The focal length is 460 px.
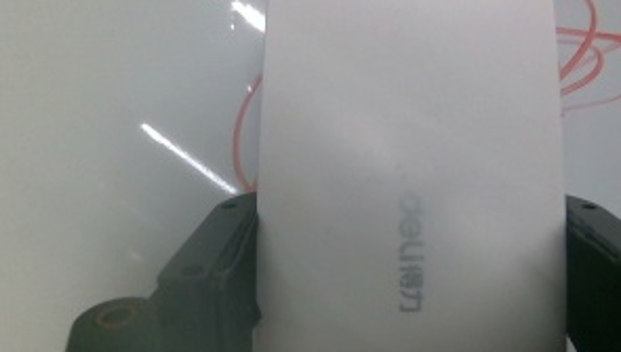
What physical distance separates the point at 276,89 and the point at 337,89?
0.039 ft

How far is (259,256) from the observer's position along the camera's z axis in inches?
3.48

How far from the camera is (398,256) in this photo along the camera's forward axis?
0.270 feet

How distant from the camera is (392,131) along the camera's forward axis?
3.35 inches

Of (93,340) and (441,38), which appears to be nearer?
(93,340)

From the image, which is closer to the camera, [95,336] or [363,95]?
[95,336]

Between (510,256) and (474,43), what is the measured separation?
41 millimetres

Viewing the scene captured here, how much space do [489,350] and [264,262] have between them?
0.045 meters

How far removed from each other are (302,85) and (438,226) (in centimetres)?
3.8

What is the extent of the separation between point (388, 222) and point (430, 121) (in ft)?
0.067

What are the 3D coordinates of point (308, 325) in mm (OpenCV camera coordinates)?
(0, 28, 85)

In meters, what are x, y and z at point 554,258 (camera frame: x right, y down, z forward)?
(0.045, 0.015, 0.080)

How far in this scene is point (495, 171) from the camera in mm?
82

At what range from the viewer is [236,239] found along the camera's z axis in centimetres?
8.2

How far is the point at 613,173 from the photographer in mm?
114

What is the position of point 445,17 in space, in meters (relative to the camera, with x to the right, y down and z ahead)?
(0.026, -0.031, 0.088)

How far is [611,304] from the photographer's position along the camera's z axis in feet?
0.222

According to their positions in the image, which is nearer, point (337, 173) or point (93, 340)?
point (93, 340)

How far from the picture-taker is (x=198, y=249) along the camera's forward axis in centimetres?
7.7

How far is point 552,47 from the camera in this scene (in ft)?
0.279
